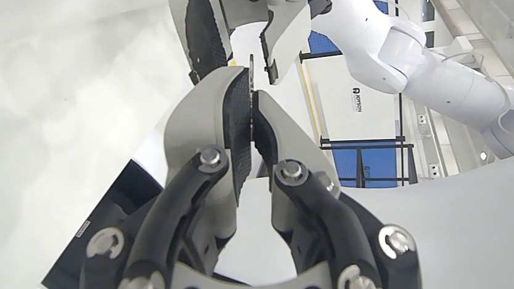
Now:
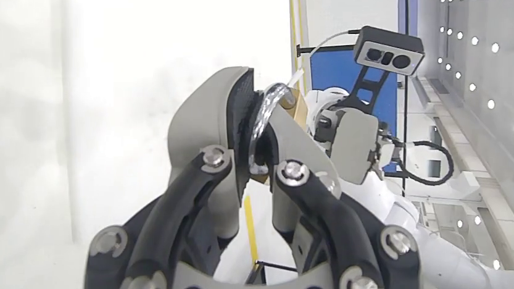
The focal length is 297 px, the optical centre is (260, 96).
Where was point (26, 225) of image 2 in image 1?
out of view
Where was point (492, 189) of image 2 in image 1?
[485, 49]
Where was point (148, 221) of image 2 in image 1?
on the gripper
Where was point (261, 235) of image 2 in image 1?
hidden
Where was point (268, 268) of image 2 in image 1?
hidden
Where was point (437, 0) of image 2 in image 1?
out of view
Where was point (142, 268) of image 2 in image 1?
on the gripper
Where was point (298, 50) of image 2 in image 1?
out of view
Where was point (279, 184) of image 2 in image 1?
on the gripper
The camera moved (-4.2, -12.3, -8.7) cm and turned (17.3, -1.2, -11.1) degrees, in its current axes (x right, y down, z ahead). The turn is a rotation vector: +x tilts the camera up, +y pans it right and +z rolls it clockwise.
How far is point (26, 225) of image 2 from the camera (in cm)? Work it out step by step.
Match in image 1: out of view, so can't triangulate
Depth ≈ 18.7 cm
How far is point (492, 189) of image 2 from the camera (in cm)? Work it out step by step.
Match in image 1: (485, 49)
Lens distortion: too large to triangulate
Depth ≈ 508.6 cm
